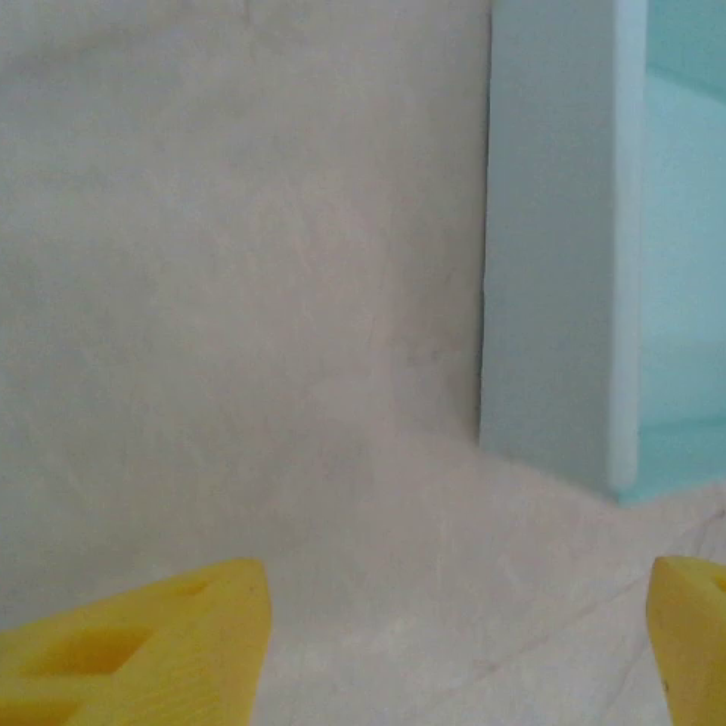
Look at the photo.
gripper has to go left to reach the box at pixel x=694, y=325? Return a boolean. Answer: false
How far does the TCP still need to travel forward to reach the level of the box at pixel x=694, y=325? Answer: Estimated 9.8 cm.
